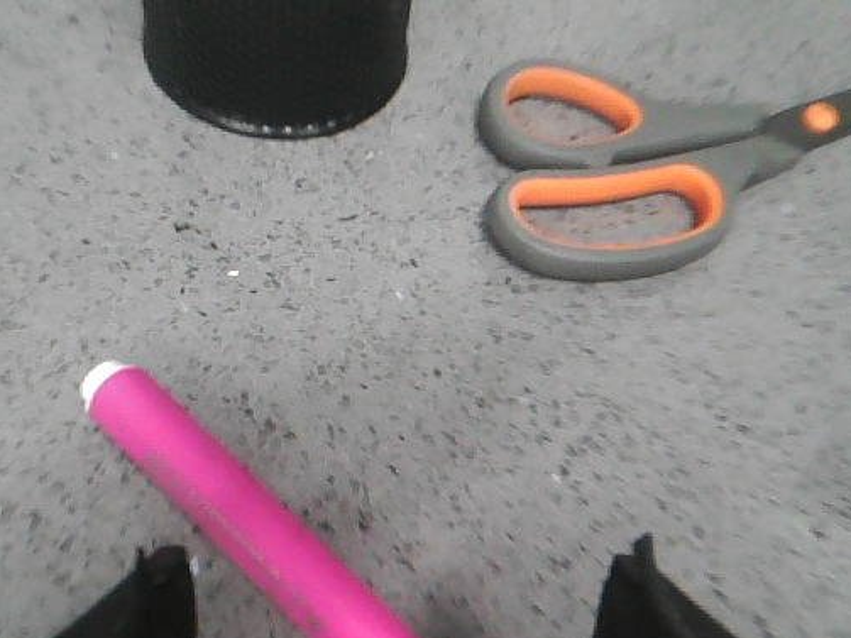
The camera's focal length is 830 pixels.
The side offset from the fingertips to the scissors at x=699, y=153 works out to 9cm to the right.
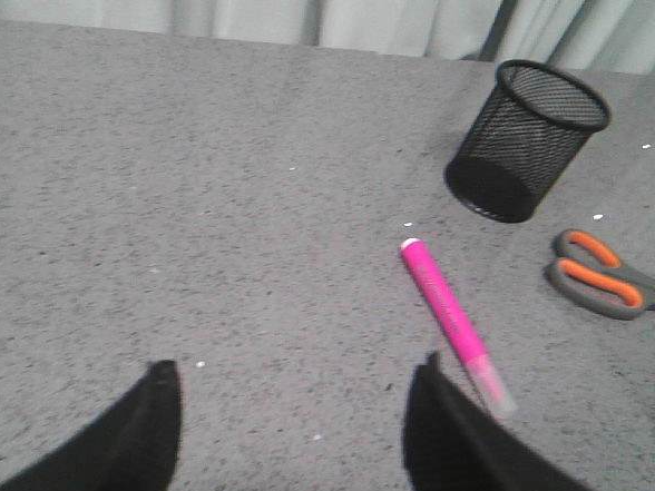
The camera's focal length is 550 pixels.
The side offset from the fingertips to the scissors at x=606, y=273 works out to 24cm to the right.
